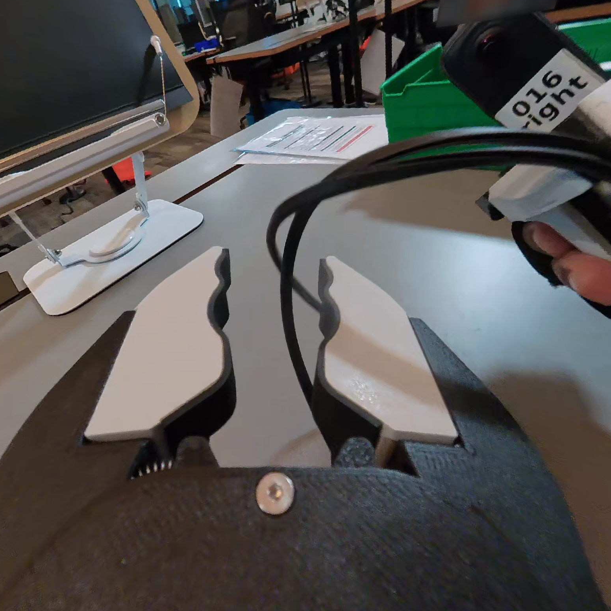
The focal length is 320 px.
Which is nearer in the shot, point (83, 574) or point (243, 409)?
point (83, 574)

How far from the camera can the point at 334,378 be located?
76mm

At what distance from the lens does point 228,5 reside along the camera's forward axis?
2.775 m

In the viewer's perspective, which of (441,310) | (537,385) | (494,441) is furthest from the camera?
(441,310)

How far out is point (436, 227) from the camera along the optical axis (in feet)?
1.080

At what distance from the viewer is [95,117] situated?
28.4cm

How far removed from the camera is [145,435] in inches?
2.45

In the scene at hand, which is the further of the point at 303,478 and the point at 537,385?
the point at 537,385

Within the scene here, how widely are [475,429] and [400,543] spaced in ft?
0.095

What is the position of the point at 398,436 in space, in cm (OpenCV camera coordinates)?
(1.8, 2.5, 6.6)

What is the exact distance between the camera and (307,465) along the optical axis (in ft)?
0.646

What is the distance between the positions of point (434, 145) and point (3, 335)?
452 mm

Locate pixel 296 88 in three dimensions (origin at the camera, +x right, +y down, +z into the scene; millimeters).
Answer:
(-143, -3027, 4132)

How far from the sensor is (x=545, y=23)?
0.161 meters

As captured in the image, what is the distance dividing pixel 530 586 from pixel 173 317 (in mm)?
85

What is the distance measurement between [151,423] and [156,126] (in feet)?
1.155

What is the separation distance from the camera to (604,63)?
0.392 m

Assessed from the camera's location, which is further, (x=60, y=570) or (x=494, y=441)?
(x=494, y=441)

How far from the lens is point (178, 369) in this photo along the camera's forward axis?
0.246 feet

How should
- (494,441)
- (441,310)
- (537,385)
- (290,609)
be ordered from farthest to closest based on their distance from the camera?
(441,310) → (537,385) → (494,441) → (290,609)

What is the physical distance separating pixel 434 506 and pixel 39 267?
541mm

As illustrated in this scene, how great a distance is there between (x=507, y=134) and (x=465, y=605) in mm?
88

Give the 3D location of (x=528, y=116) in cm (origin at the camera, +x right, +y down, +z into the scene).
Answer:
(12.9, -11.2, 18.7)
